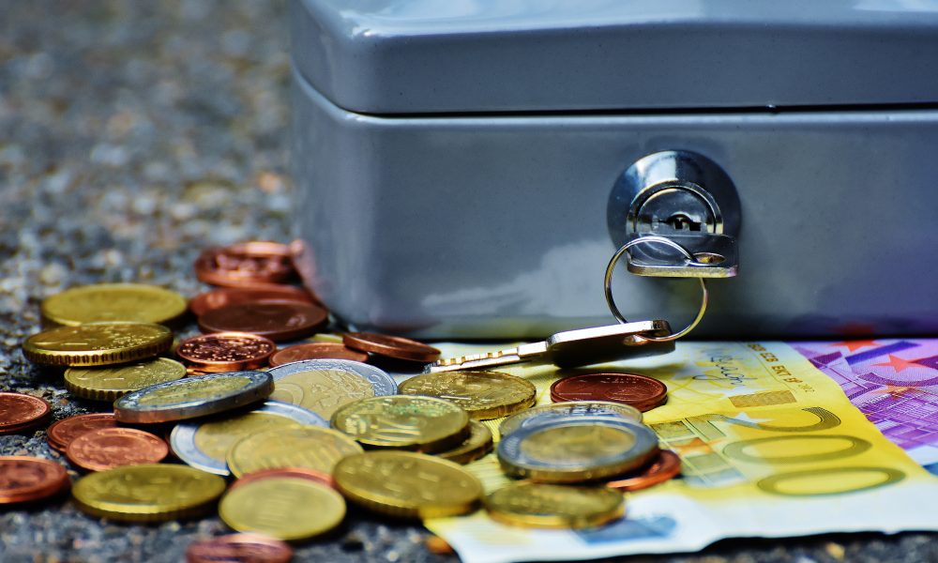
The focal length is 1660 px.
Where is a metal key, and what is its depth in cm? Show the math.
Location: (571, 348)
Edge pixels: (423, 369), (669, 333)
Size in pixels = √((669 − 423)² + (369 − 333)²) = 249 px
True size ≈ 4.2 cm
Depth = focal length × true size / size in pixels = 1660 × 4.2 / 249 = 28.0 cm
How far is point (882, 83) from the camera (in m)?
0.281
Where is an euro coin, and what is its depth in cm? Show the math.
Location: (577, 450)
Edge pixels: (498, 456), (656, 443)
Size in pixels = √((656 − 498)² + (456 − 443)²) = 159 px
True size ≈ 2.4 cm
Depth = focal length × true size / size in pixels = 1660 × 2.4 / 159 = 25.1 cm
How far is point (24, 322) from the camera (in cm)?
32.5
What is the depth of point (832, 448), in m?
0.260
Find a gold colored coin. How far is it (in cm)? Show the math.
Location: (147, 492)
Edge pixels: (72, 494), (224, 488)
Size in pixels = √((224 − 72)² + (494 − 488)²) = 152 px
True size ≈ 2.2 cm
Depth = focal length × true size / size in pixels = 1660 × 2.2 / 152 = 24.0 cm
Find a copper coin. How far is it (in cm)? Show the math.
Location: (246, 296)
Edge pixels: (189, 302), (311, 295)
Size in pixels = √((311 − 189)² + (302 − 295)²) = 122 px
True size ≈ 2.4 cm
Depth = focal length × true size / size in pixels = 1660 × 2.4 / 122 = 32.7 cm
